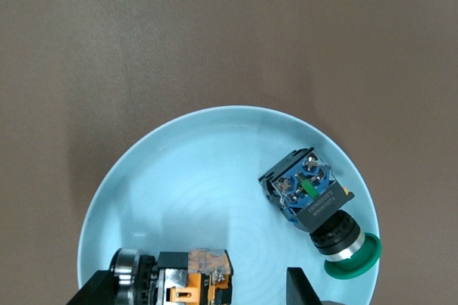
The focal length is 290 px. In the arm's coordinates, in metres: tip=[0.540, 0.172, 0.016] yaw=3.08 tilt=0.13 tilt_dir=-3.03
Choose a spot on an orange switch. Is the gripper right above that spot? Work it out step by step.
Orange switch: pixel (183, 285)
Spot straight below the gripper: (201, 275)
Error right in the picture: about -0.010 m
Error up in the picture: about -0.001 m
Picture right, in the arm's axes = (cos(yaw), sin(yaw)) = (cos(3.08), sin(3.08)) = (-0.998, 0.062)
Picture up, in the arm's axes = (-sin(yaw), cos(yaw)) = (-0.062, -0.998)
Move = error right * picture right + error up * picture up = -0.010 * (-0.998, 0.062) + (-0.001) * (-0.062, -0.998) = (0.010, 0.000) m
New position = tip + move = (0.540, 0.172) + (0.010, 0.000) = (0.550, 0.172) m
Distance to move = sqrt(0.010^2 + 0.000^2) = 0.010 m
Lined up (within 0.02 m)? 0.010 < 0.02, so yes
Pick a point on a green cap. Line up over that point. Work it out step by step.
Green cap: pixel (358, 260)
Spot straight below the gripper: (201, 275)
Error right in the picture: about 0.092 m
Error up in the picture: about 0.004 m
Picture right, in the arm's axes = (cos(yaw), sin(yaw)) = (cos(3.08), sin(3.08)) = (-0.998, 0.062)
Picture up, in the arm's axes = (-sin(yaw), cos(yaw)) = (-0.062, -0.998)
Move = error right * picture right + error up * picture up = 0.092 * (-0.998, 0.062) + 0.004 * (-0.062, -0.998) = (-0.092, 0.002) m
New position = tip + move = (0.540, 0.172) + (-0.092, 0.002) = (0.448, 0.174) m
Distance to move = sqrt((-0.092)^2 + 0.002^2) = 0.092 m
Lined up before moving (within 0.02 m)? 0.092 >= 0.02, so no
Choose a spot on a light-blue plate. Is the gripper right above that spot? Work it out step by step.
Light-blue plate: pixel (179, 184)
Spot straight below the gripper: (201, 275)
Error right in the picture: about -0.012 m
Error up in the picture: about 0.048 m
Picture right, in the arm's axes = (cos(yaw), sin(yaw)) = (cos(3.08), sin(3.08)) = (-0.998, 0.062)
Picture up, in the arm's axes = (-sin(yaw), cos(yaw)) = (-0.062, -0.998)
Move = error right * picture right + error up * picture up = -0.012 * (-0.998, 0.062) + 0.048 * (-0.062, -0.998) = (0.009, -0.049) m
New position = tip + move = (0.540, 0.172) + (0.009, -0.049) = (0.549, 0.123) m
Distance to move = sqrt(0.009^2 + (-0.049)^2) = 0.050 m
Lined up (within 0.02 m)? 0.050 >= 0.02, so no
